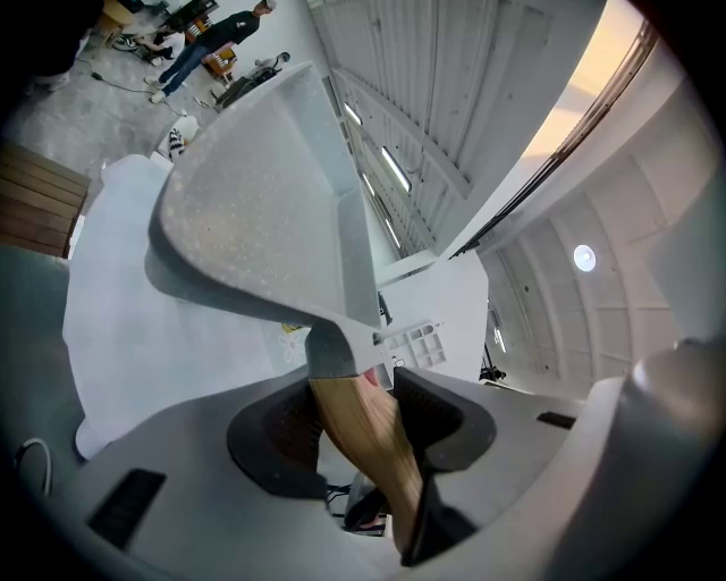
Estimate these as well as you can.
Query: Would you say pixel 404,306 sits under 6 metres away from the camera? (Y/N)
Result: Y.
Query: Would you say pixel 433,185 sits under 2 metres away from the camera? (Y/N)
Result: N.
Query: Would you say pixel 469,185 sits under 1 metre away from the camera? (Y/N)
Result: N.
